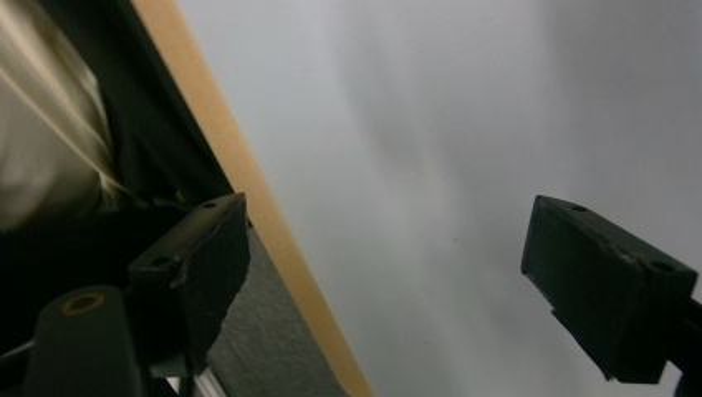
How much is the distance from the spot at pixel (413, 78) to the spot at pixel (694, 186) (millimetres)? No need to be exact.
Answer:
121
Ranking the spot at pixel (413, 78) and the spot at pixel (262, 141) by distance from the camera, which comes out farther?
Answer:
spot at pixel (262, 141)
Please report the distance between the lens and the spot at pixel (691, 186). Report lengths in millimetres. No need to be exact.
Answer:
144
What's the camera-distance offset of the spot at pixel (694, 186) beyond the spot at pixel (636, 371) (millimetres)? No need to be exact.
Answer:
77
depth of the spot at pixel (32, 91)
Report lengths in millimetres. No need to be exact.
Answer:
217
